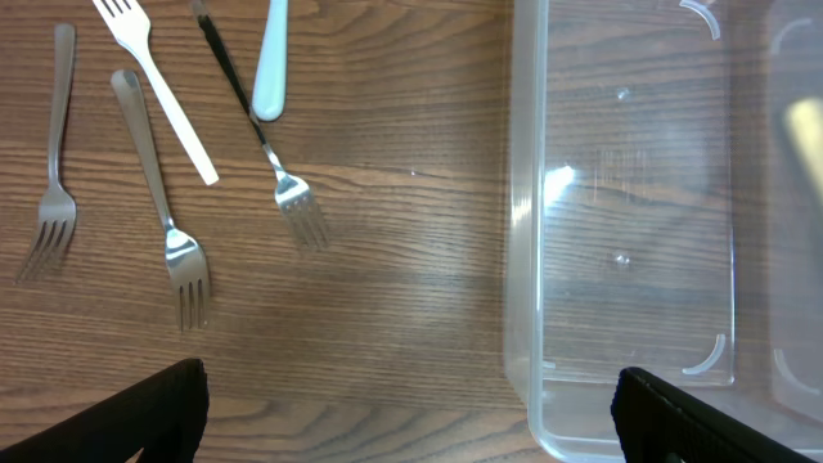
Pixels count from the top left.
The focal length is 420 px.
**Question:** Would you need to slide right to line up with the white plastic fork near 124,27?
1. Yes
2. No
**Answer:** 2

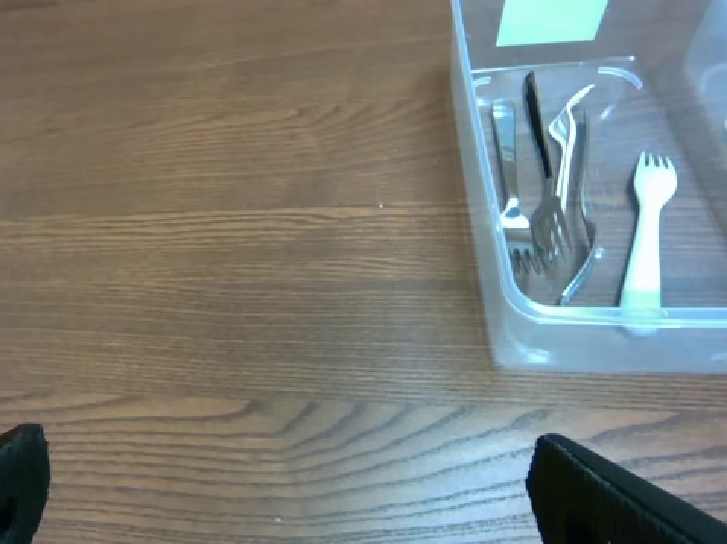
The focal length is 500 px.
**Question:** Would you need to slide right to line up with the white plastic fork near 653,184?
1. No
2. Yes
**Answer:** 2

